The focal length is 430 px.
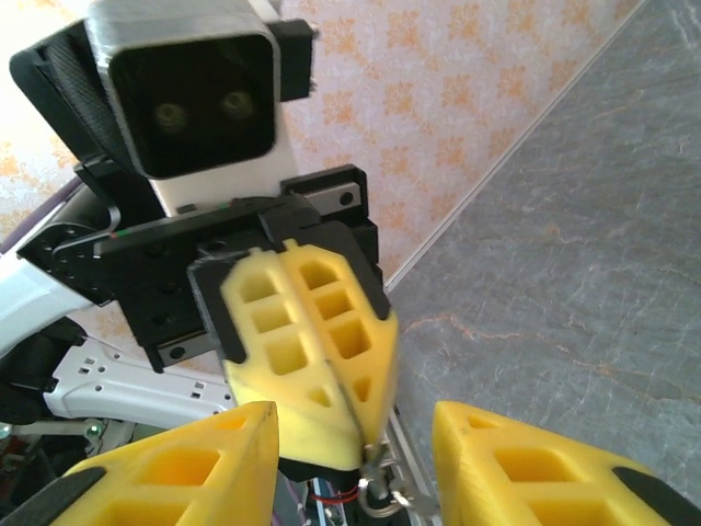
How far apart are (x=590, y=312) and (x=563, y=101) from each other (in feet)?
1.165

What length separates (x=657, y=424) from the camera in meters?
0.298

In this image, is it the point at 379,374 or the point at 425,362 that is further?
the point at 425,362

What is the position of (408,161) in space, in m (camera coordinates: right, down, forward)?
(0.086, -0.159, 0.694)

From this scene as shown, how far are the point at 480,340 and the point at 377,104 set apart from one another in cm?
38.5

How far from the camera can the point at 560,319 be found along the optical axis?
405 mm

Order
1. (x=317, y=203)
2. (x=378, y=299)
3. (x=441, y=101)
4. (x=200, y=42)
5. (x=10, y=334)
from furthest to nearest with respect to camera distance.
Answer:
(x=441, y=101), (x=10, y=334), (x=317, y=203), (x=378, y=299), (x=200, y=42)

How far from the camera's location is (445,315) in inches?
21.04

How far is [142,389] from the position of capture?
396 millimetres

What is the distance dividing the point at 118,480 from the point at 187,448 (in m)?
0.012

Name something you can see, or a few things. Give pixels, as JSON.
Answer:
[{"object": "small metal ring", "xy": [378, 495]}]

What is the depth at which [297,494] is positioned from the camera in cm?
54.0

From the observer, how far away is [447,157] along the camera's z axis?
27.81 inches

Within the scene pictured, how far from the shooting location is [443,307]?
546mm

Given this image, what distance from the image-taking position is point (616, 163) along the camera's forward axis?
18.15 inches

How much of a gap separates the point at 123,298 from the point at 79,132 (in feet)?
0.345

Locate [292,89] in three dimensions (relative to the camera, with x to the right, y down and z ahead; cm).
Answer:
(-1.9, -5.2, 13.1)

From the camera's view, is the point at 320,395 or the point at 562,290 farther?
the point at 562,290
